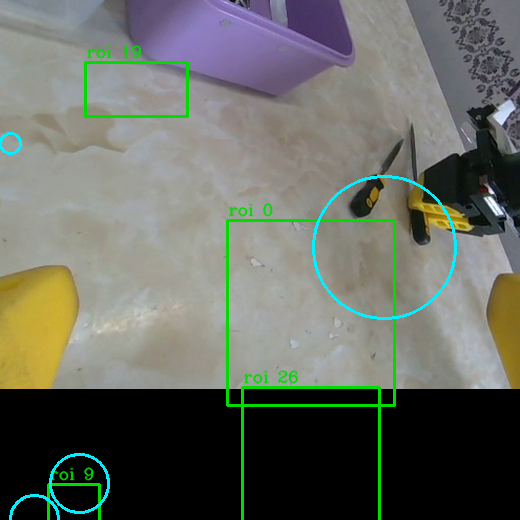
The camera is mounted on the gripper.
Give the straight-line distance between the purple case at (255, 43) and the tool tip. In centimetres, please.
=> 18.6 centimetres
